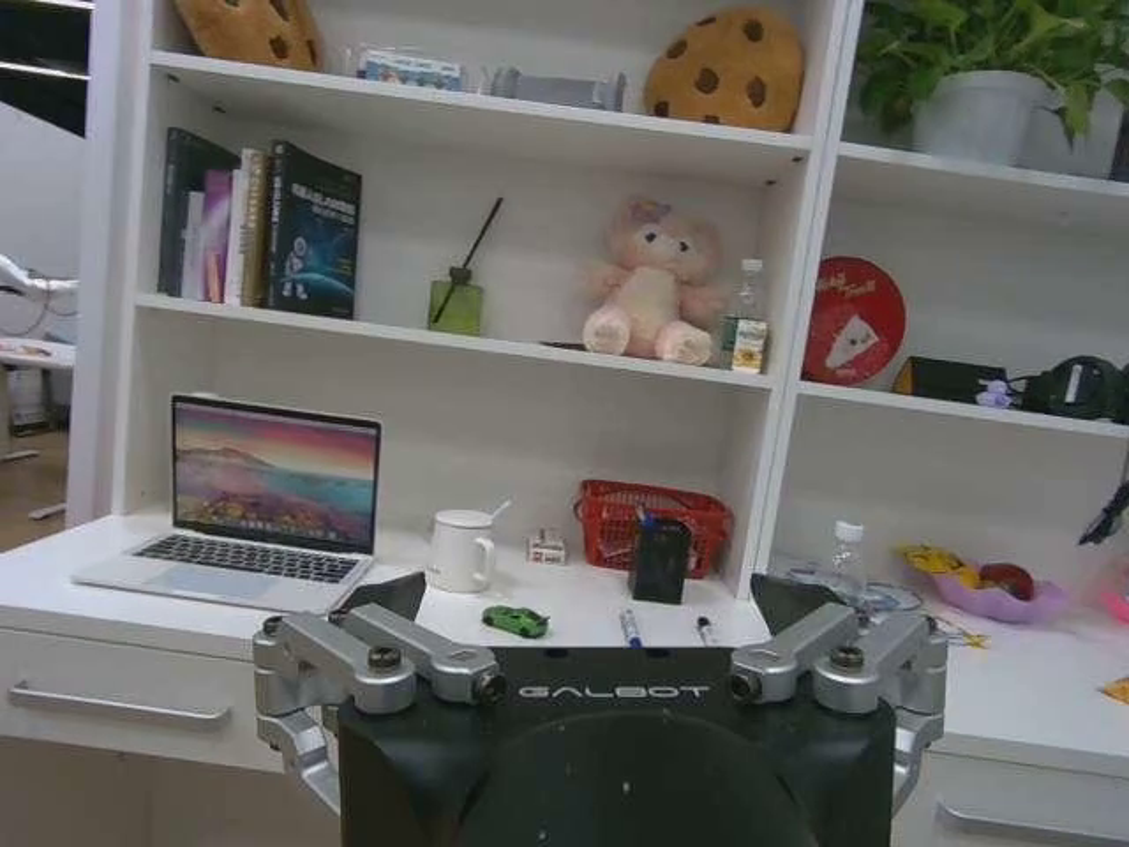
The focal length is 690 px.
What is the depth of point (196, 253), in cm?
105.2
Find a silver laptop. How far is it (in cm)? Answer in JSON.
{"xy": [272, 484], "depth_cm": 94.9}
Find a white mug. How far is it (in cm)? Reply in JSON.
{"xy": [461, 565], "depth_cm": 90.4}
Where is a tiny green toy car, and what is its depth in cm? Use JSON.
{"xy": [523, 622], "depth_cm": 79.9}
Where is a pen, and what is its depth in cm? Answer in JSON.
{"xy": [628, 625], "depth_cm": 86.9}
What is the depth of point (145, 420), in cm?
105.4
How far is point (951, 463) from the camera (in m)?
1.232
